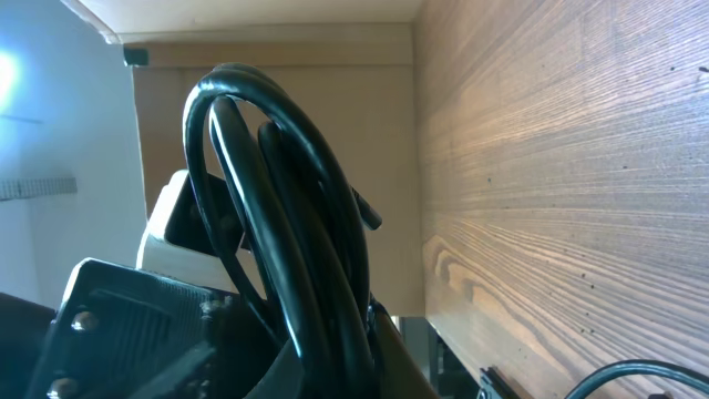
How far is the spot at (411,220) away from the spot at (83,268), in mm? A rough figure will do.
879 millimetres.
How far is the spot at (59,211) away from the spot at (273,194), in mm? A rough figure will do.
3227 millimetres.
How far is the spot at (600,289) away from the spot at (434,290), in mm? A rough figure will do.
560 millimetres.
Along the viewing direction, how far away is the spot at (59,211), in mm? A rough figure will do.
2544 millimetres.
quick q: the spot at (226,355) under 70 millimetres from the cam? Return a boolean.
False
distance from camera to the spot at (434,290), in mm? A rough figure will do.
876 millimetres.
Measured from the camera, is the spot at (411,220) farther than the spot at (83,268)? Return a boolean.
True
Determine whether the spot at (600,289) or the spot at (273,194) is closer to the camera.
The spot at (273,194).
